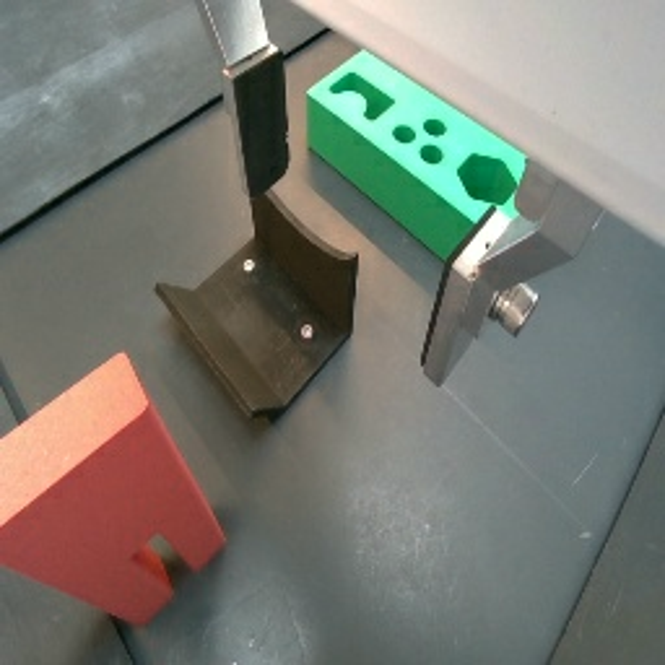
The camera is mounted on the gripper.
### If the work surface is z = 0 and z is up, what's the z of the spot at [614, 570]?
0.016 meters

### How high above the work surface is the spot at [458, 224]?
0.039 meters

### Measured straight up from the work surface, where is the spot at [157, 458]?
0.124 meters

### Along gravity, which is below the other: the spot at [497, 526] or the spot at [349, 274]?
The spot at [497, 526]

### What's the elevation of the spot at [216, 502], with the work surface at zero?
0.000 meters

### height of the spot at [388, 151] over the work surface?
0.050 meters

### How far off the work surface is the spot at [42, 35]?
0.079 meters

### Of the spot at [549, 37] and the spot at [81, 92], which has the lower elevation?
The spot at [81, 92]

